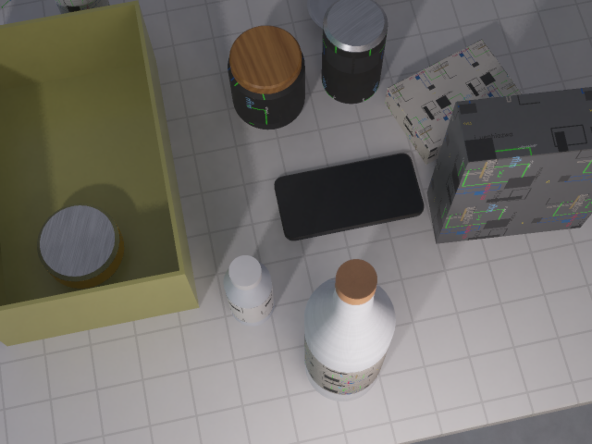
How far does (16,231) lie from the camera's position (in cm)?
100.2

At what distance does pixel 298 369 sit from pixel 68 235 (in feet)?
0.893

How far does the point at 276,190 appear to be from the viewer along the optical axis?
1.010 metres

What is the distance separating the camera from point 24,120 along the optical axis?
1.048m

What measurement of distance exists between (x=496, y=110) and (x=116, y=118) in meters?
0.443

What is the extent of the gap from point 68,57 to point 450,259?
468mm

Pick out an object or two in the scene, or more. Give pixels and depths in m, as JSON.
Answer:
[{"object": "phone", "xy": [348, 196], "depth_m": 1.006}]

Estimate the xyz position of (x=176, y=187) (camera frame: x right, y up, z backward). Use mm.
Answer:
(-126, 36, -984)

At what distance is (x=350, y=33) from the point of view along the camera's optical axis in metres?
0.944

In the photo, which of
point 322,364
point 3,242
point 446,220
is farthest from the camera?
point 3,242

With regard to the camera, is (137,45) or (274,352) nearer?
(274,352)

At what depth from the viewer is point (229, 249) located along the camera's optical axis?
3.267ft

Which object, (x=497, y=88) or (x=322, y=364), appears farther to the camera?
(x=497, y=88)

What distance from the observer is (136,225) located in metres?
1.003

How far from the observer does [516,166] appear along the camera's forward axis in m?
0.813

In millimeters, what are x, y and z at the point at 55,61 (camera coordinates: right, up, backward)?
(-264, 176, -1030)

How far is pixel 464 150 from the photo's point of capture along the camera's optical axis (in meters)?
0.801

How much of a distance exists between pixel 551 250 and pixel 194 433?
41.7cm
